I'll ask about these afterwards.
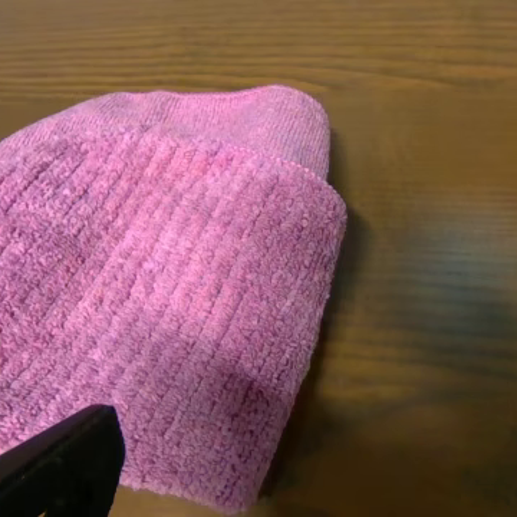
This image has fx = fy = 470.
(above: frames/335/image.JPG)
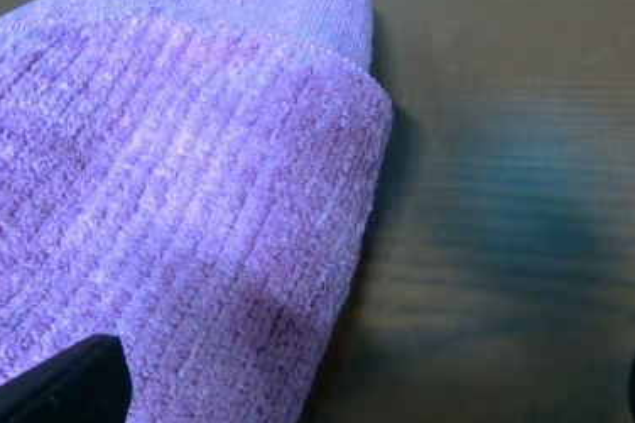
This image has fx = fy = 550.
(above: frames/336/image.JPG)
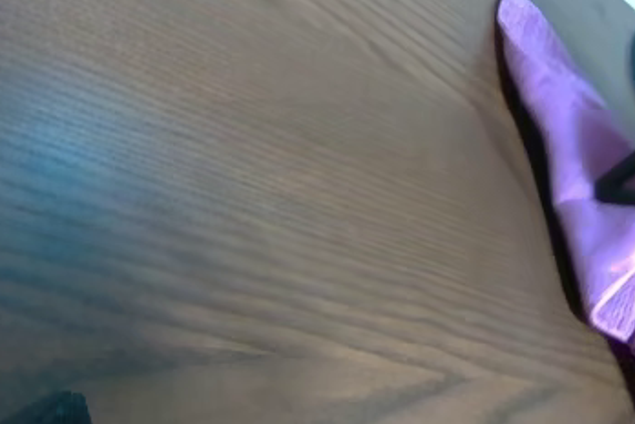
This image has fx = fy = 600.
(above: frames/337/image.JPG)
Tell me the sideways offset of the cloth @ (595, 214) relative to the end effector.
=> Close to 6.2 inches right.
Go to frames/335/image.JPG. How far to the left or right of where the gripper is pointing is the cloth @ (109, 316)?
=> For the cloth @ (109, 316): 2.8 inches left.
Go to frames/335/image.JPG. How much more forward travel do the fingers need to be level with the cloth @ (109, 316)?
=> The cloth @ (109, 316) is 2.4 inches ahead.
